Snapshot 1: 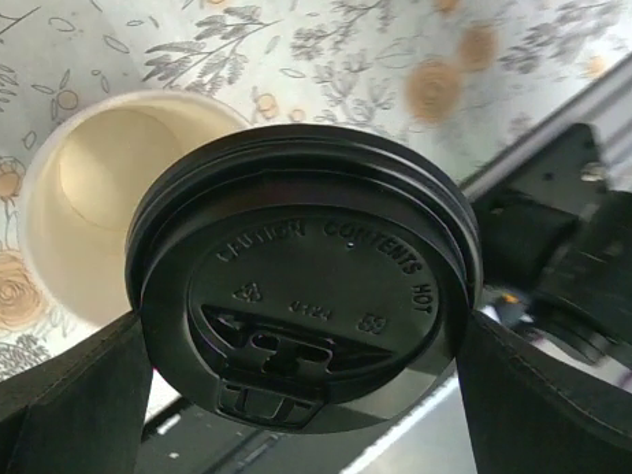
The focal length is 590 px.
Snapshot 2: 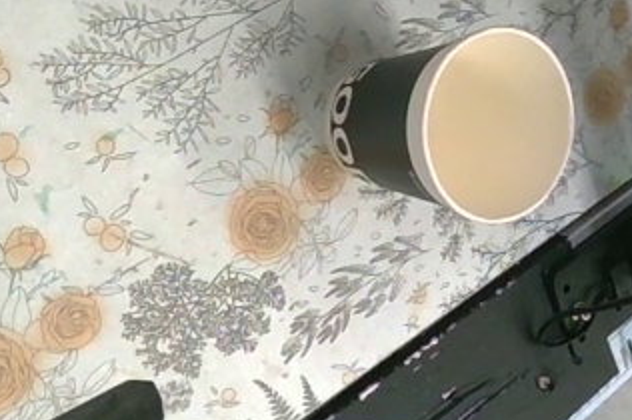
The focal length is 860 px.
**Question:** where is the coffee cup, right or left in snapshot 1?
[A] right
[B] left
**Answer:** [B] left

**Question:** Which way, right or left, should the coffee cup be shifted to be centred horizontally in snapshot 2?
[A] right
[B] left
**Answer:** [B] left

